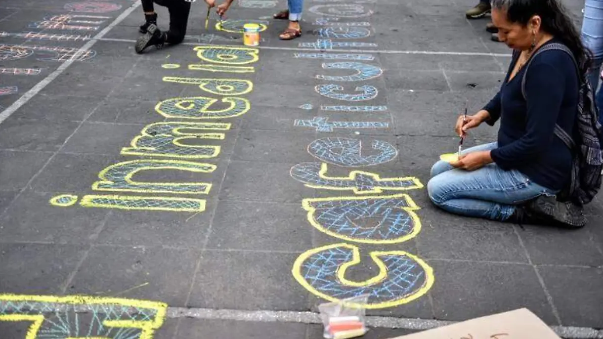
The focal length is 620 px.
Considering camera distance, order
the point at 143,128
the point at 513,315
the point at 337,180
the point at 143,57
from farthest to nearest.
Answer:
the point at 143,57
the point at 143,128
the point at 337,180
the point at 513,315

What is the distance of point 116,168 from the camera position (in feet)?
13.7

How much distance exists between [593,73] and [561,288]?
2178mm

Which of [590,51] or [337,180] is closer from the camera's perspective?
[590,51]

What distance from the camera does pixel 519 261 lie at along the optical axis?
3320mm

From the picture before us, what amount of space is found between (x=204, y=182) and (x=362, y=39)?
12.9 ft

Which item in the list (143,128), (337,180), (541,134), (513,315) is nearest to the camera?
(513,315)

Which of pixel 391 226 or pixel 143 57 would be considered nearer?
pixel 391 226

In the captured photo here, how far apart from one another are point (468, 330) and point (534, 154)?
1.31m

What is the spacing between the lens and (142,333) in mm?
2736

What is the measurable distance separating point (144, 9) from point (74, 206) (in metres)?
3.75

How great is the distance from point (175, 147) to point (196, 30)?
334 centimetres

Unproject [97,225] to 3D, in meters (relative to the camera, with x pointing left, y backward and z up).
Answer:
(1.16, -3.54, -0.32)

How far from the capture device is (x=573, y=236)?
358 centimetres

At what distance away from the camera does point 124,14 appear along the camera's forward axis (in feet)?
26.5

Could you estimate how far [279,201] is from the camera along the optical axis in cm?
387

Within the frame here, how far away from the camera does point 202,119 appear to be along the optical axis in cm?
505

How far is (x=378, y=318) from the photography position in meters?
2.86

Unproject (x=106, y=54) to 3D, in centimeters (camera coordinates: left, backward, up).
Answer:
(205, -655, 121)

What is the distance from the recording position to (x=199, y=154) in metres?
4.43

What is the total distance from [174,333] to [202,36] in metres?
5.06

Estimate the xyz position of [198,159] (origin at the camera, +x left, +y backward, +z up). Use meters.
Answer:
(0.73, -4.37, 0.07)

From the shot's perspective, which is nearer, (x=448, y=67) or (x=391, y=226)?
(x=391, y=226)
